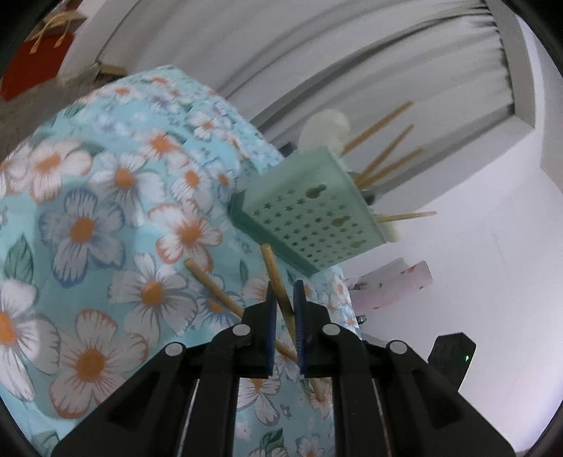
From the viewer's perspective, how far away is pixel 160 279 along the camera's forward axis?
137mm

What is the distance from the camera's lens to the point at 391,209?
134.2 cm

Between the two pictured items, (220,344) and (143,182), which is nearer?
(220,344)

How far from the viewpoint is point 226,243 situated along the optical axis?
0.209 m

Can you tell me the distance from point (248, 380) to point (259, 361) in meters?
0.116

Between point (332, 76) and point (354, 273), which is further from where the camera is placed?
point (354, 273)

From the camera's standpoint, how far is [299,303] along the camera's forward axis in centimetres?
10.3

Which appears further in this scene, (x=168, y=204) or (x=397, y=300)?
(x=397, y=300)

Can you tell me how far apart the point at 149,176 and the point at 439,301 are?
1927 millimetres

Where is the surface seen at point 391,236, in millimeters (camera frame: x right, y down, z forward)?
(159, -1, 287)

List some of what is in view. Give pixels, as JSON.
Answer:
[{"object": "blue flowered tablecloth", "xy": [88, 197]}]

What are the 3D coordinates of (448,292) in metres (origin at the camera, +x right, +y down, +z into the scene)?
(1.354, 0.453, 1.338)

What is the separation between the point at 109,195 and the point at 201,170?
0.112 meters

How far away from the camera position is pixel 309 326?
0.285ft

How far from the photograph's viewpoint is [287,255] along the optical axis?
30.7cm

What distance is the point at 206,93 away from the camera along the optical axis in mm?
336

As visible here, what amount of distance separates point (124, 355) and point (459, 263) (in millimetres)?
2039

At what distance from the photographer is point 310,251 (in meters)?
0.315
